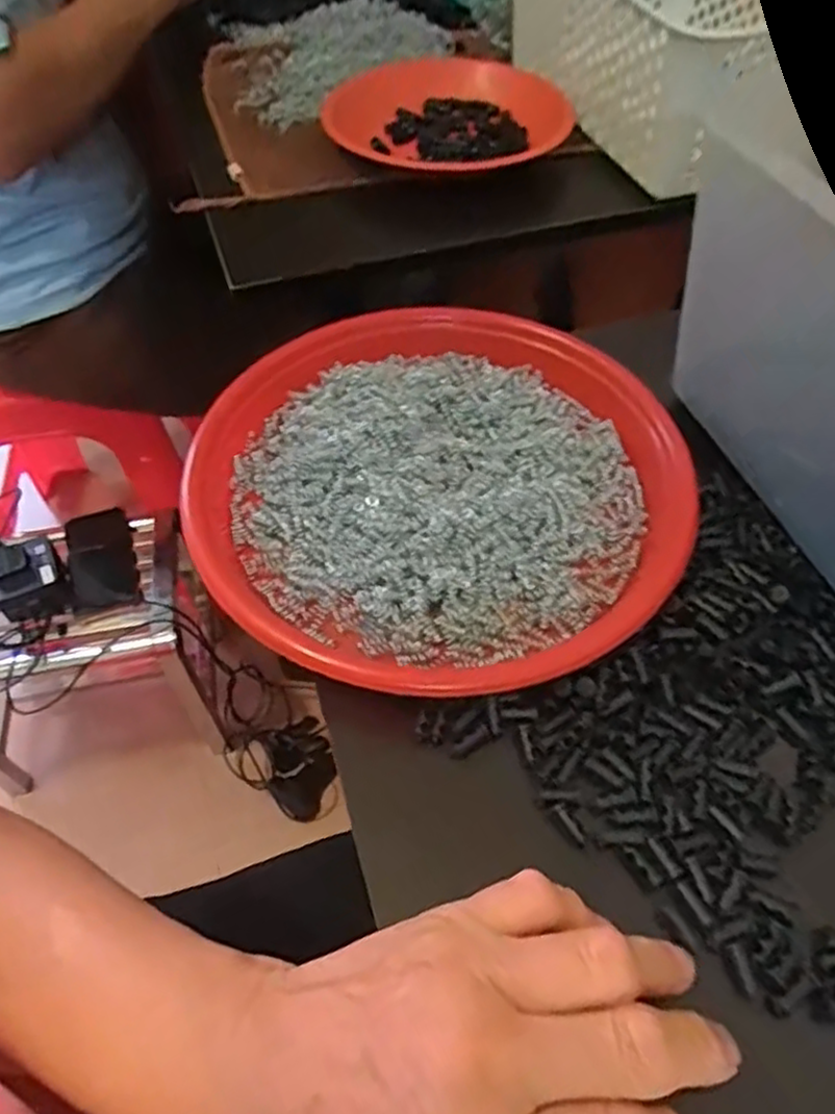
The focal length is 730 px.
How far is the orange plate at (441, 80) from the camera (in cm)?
60.1
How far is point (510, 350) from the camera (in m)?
0.347
